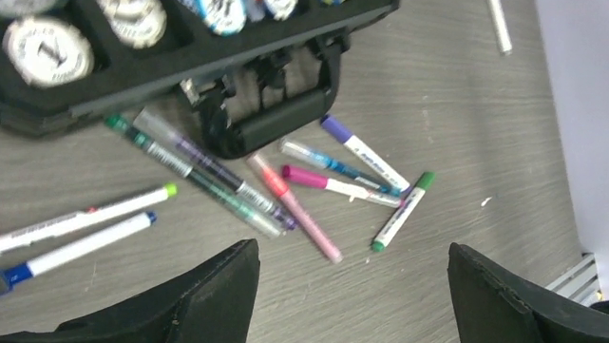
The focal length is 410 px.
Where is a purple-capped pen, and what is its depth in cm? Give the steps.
Position in the image: (147, 122)
Edges: (138, 115), (296, 222)
Size in pixels = √((296 − 138)² + (222 − 115)²) = 191 px
Actual size ≈ 13.9 cm
Distance from the camera = focal length × actual size ÷ size in pixels = 410 × 13.9 ÷ 191 = 29.8 cm
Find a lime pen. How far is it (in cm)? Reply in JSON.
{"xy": [402, 213], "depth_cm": 42.5}
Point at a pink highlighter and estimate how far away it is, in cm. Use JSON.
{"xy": [256, 162], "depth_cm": 32.2}
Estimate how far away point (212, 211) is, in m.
0.301
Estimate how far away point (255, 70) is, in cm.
30.5
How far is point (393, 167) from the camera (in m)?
0.435
